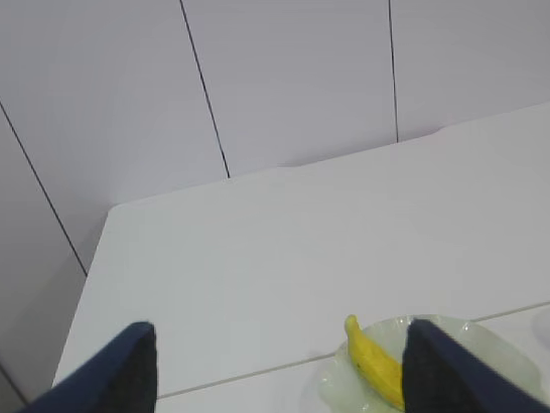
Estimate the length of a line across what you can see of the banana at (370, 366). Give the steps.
Physical span ~ 3.7 cm
Opposite edges: (361, 375), (385, 353)
Span in pixels = sqrt((385 - 361)**2 + (375 - 353)**2) = 33 px
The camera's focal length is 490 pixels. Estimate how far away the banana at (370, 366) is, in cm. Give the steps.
Depth = focal length * physical span / span in pixels = 490 * 3.7 / 33 = 54.9 cm
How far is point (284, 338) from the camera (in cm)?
68.3
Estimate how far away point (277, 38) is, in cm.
100.1
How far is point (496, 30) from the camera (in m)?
1.044
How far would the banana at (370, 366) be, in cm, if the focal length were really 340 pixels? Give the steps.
Depth = focal length * physical span / span in pixels = 340 * 3.7 / 33 = 38.1 cm
